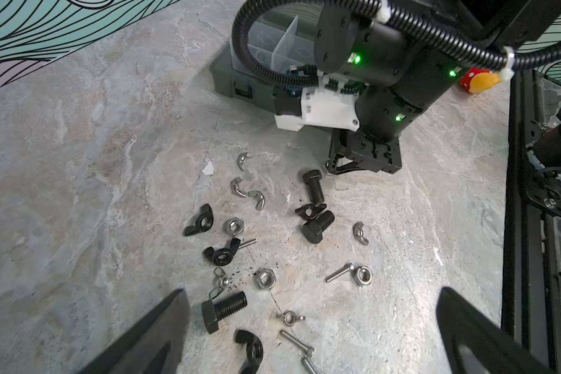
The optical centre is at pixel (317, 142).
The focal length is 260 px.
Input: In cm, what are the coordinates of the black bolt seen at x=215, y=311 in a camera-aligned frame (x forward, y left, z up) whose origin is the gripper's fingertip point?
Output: [15.2, 9.5, -9.5]
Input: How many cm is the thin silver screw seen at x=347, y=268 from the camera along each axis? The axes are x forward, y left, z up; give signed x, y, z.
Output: [30.1, -3.9, -13.0]
